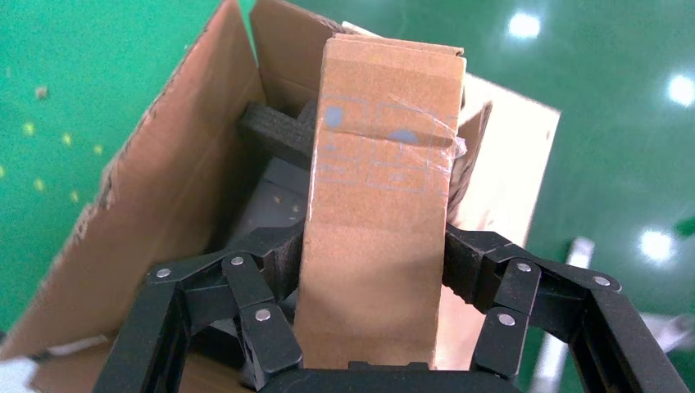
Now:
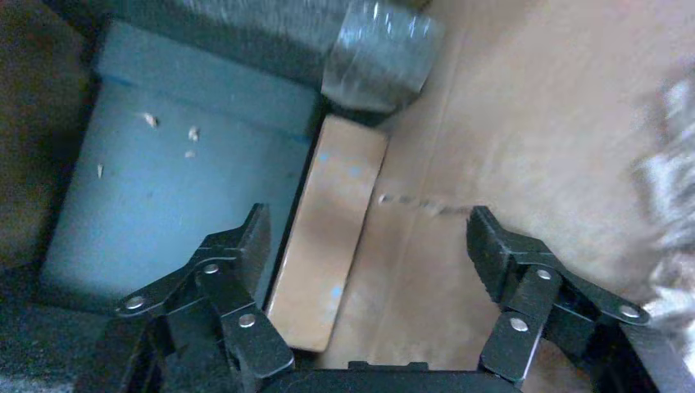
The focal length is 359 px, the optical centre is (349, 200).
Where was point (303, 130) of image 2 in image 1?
hidden
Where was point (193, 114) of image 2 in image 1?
[297, 200]
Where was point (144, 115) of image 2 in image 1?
[275, 197]
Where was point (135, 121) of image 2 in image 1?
[269, 200]
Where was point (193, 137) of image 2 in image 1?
[295, 211]
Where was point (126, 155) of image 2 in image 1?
[262, 215]
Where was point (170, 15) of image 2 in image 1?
[300, 159]
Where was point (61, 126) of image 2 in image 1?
[234, 197]
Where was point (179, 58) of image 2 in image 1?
[297, 174]
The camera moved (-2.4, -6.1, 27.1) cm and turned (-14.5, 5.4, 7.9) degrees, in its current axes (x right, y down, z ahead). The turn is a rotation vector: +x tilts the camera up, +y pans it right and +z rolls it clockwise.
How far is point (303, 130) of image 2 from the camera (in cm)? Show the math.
Same point in image 1: hidden, so can't triangulate
Depth ≈ 29.7 cm
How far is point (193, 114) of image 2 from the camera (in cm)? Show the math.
Same point in image 1: (297, 200)
Lens distortion: small
Corrected for the turn = (297, 200) rotated by (14.5, -5.4, -7.9) degrees = (254, 117)
Shift in x = 254 − 193 = 61 px
Pixels from centre = 254 − 349 = -95 px
Depth = (focal length × move right − pixels from centre × move ahead) / shift = (359 × (-2.4) − (-95) × 27.1) / 61 = (-861.6 − (-2574.5)) / 61 = 1712.9 / 61 = 28.1 cm
